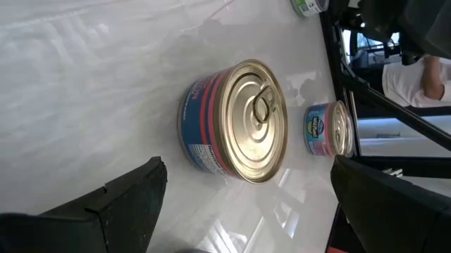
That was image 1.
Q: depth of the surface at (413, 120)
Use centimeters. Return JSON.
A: {"estimate_cm": 43.9}
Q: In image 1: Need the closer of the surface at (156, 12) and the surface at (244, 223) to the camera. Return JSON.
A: {"estimate": "surface at (156, 12)"}
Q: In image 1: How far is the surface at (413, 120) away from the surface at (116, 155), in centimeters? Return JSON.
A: {"estimate_cm": 52.9}
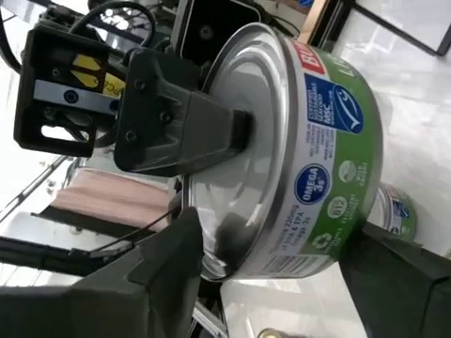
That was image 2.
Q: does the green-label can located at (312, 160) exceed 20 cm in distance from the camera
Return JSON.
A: {"estimate": false}
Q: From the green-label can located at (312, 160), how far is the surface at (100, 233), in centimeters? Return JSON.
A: {"estimate_cm": 292.6}
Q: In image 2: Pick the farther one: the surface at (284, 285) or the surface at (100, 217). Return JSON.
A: {"estimate": "surface at (100, 217)"}
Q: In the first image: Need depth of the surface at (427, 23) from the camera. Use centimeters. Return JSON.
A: {"estimate_cm": 16.1}
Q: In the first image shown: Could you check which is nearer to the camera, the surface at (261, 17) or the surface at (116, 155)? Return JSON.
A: {"estimate": "surface at (116, 155)"}
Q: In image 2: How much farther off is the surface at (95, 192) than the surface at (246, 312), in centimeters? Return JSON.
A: {"estimate_cm": 245.8}
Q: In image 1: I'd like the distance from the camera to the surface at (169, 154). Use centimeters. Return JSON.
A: {"estimate_cm": 15.5}
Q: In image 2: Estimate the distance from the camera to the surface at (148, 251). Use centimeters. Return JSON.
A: {"estimate_cm": 7.4}
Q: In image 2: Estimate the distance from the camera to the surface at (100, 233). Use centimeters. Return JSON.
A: {"estimate_cm": 272.1}
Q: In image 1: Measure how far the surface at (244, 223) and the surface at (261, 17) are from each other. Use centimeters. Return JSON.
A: {"estimate_cm": 22.4}
